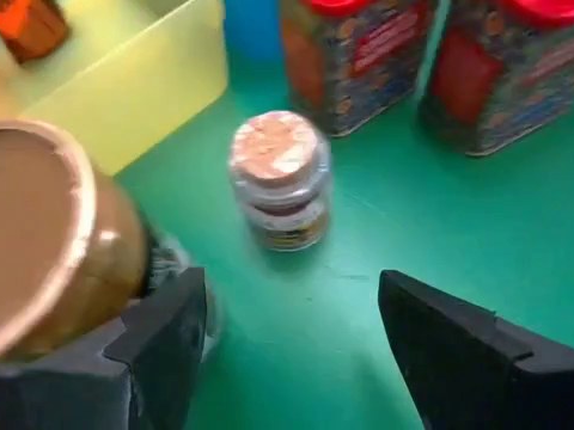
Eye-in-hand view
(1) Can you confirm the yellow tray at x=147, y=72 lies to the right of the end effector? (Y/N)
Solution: N
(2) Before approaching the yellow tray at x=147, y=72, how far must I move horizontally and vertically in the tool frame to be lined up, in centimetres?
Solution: Go 6.1 cm left and 5.6 cm up.
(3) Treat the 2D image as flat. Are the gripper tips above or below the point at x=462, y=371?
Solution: The gripper tips appear above the point at x=462, y=371 in the 2D image.
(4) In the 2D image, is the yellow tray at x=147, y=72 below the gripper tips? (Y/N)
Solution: N.
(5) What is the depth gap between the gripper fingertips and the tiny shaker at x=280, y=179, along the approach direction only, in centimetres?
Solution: Approximately 3.1 cm.
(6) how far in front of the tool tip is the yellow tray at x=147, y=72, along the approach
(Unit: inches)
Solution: 3.6 in ahead.
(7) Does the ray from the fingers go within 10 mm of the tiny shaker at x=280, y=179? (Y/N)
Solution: N
